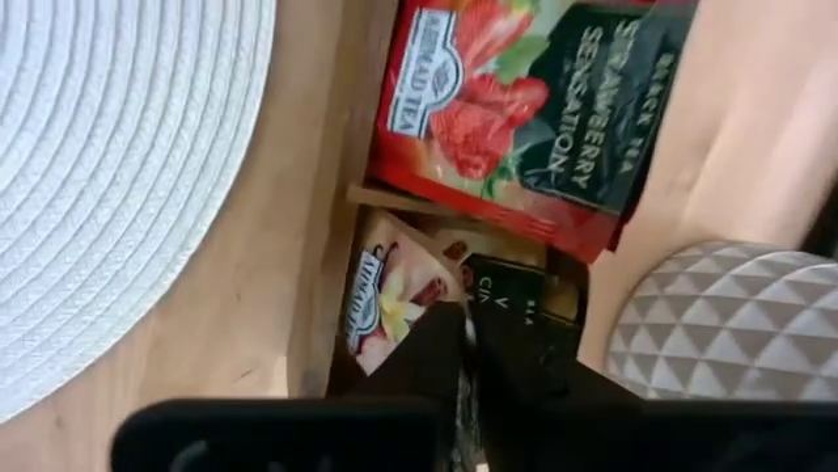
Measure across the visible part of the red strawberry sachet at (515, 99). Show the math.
Actual size ≈ 6.7 cm
Opposite edges: (389, 62), (654, 140)
Apparent size = √((654 - 389)² + (140 - 62)²) = 276 px
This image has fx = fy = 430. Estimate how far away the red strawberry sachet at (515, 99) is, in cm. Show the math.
Distance = focal length × actual size / apparent size = 430 × 6.7 / 276 = 10.4 cm
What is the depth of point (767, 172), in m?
0.24
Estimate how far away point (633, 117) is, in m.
0.09
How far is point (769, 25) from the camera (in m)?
0.21
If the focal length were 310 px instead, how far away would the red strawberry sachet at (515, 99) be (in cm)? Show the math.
Distance = focal length × actual size / apparent size = 310 × 6.7 / 276 = 7.5 cm
